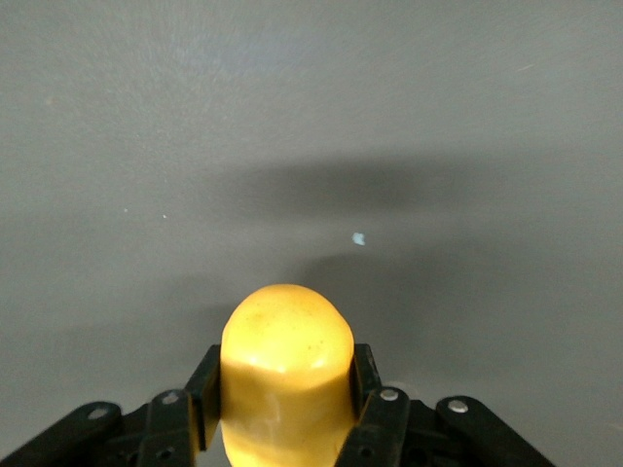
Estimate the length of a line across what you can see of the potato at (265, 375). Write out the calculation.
Physical span ~ 4.7 cm
Endpoints: (220, 375), (349, 375)
Apparent span = 349 - 220 = 129 px
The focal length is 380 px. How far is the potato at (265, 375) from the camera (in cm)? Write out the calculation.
Distance = focal length * physical span / apparent span = 380 * 4.7 / 129 = 13.8 cm
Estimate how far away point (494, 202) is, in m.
0.206
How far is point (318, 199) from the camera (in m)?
0.200
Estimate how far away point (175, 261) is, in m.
0.204
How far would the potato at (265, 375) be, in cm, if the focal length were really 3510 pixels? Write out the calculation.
Distance = focal length * physical span / apparent span = 3510 * 4.7 / 129 = 127.9 cm
